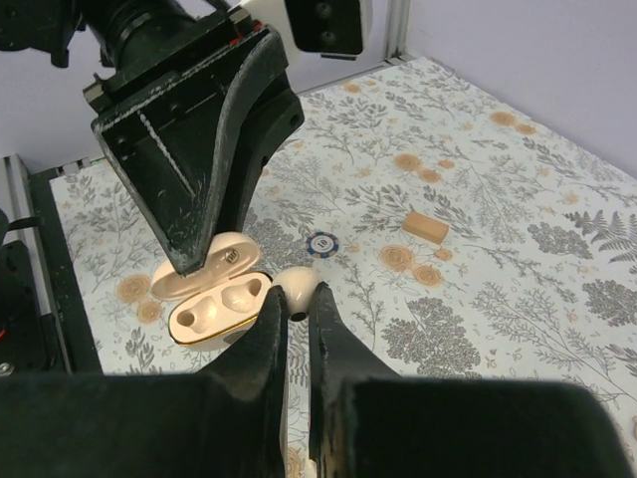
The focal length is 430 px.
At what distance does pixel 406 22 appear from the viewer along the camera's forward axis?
853mm

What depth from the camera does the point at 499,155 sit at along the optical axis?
0.637 meters

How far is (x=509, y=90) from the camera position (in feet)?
2.372

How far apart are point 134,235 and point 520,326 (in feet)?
1.495

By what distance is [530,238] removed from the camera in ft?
1.732

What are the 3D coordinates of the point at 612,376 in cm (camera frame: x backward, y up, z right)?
(-41.0, -13.0, 27.6)

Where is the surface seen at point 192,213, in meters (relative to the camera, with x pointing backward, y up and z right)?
(-0.189, 0.011, -0.056)

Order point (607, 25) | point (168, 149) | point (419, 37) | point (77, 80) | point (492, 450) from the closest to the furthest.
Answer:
1. point (492, 450)
2. point (168, 149)
3. point (607, 25)
4. point (77, 80)
5. point (419, 37)

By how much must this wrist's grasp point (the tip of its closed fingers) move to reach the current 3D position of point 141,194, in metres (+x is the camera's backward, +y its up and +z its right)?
(-0.046, 0.040, -0.075)

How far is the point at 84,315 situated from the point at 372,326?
0.312 m

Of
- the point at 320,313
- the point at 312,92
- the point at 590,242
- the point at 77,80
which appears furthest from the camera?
the point at 312,92

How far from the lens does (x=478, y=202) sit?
57.0 centimetres

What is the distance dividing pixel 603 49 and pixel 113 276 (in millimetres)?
683

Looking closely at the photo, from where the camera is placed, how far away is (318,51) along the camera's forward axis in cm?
24.9

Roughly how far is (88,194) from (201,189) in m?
0.477

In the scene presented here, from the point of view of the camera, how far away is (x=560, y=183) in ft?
1.954

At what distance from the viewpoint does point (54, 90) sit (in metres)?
0.621

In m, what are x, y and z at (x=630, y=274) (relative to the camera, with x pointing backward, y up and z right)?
(-0.491, -0.040, 0.349)

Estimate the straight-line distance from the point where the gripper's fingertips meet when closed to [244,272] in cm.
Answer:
6.0

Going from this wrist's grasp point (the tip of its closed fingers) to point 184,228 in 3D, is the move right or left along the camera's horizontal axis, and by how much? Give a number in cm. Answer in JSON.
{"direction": "left", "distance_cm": 5.2}

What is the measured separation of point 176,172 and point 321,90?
2.040 ft

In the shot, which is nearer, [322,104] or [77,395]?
[77,395]

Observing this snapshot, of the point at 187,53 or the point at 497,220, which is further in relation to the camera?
the point at 497,220

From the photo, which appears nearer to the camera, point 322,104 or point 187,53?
point 187,53

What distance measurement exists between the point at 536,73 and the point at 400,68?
243 mm

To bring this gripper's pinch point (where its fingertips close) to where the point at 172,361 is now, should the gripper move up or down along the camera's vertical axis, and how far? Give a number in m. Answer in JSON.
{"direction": "down", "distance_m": 0.101}

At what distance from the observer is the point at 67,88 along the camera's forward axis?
629 mm
